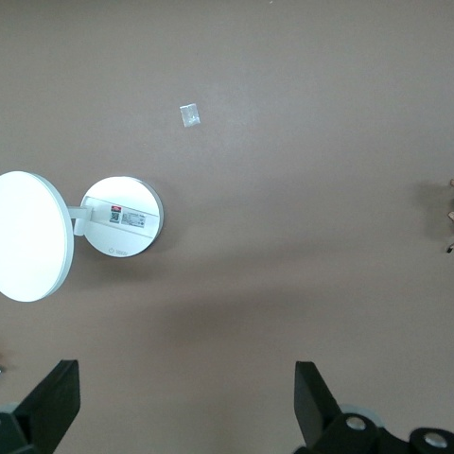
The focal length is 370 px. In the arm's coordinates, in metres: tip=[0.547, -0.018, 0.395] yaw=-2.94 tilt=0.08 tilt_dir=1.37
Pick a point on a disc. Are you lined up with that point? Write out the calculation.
Disc: pixel (121, 216)
Spot straight below the gripper: (212, 228)
Error right in the image ≈ -0.131 m
Error up in the image ≈ 0.026 m
Image right, in the arm's axes = (cos(yaw), sin(yaw)) = (cos(-2.94), sin(-2.94)) = (-0.980, -0.200)
Image up, in the arm's axes = (-sin(yaw), cos(yaw)) = (0.200, -0.980)
Move = error right * image right + error up * image up = -0.131 * (-0.980, -0.200) + 0.026 * (0.200, -0.980) = (0.134, 0.001) m
New position = tip + move = (0.547, -0.018) + (0.134, 0.001) = (0.681, -0.017) m
Distance to move = sqrt(0.134^2 + 0.001^2) = 0.134 m
Lined up (within 0.02 m)? 0.134 >= 0.02, so no
